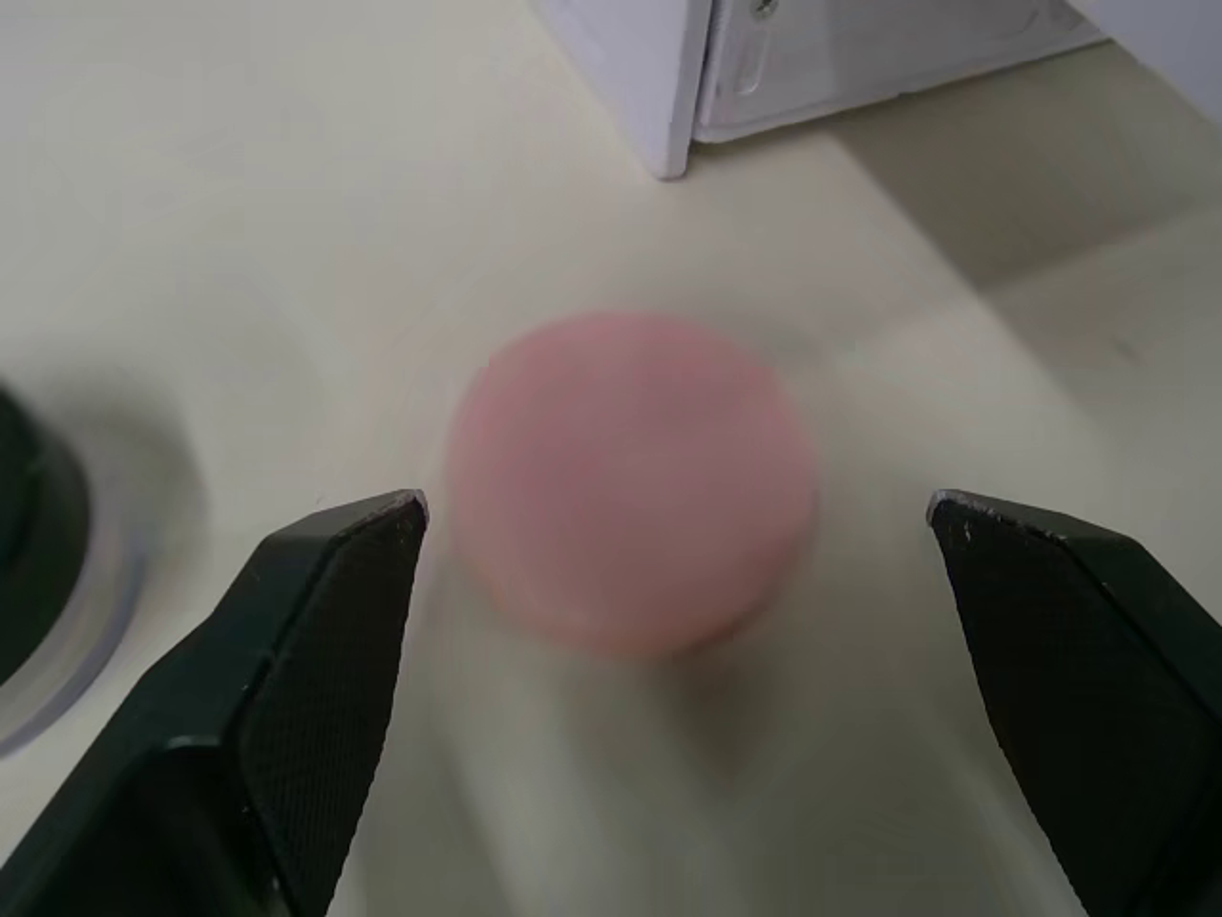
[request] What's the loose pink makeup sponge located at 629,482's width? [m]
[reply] approx. 0.053 meters
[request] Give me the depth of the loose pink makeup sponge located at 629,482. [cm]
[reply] approx. 10.6 centimeters
